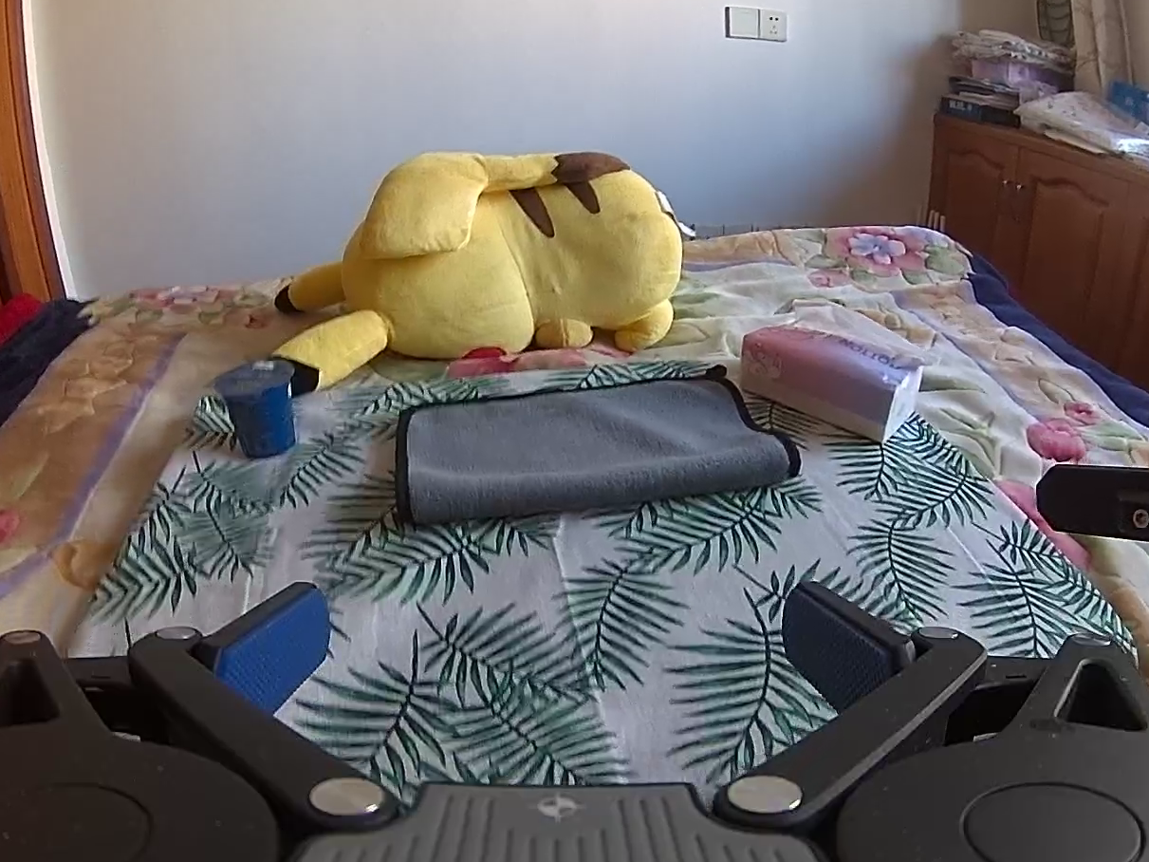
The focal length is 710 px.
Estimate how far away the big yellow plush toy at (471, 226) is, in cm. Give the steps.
Physical span: about 21.5 cm
Edge pixels: (464, 152), (485, 349)
Span in the image = sqrt((485 - 464)^2 + (349 - 152)^2) = 198 px
Distance from the camera = focal length * physical span / span in the image = 710 * 21.5 / 198 = 77.1 cm
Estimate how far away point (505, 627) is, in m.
0.38
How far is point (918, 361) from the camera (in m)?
0.55
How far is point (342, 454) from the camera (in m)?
0.55
